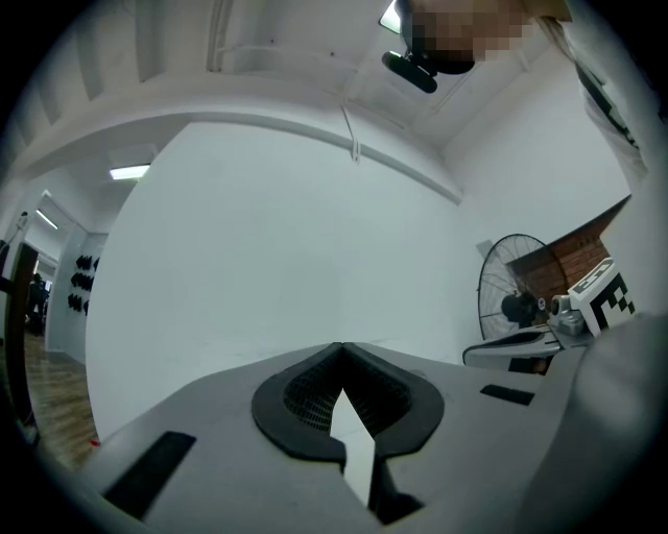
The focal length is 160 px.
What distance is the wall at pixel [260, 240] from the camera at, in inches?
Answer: Maybe 18.2 in.
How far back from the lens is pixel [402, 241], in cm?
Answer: Its depth is about 72.2 cm.
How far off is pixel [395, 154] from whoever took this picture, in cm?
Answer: I'd say 99.2 cm.
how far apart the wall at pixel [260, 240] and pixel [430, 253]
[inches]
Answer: ~32.1 in
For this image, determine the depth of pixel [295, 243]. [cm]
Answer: Maybe 50.5 cm.
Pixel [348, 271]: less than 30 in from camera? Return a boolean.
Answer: true
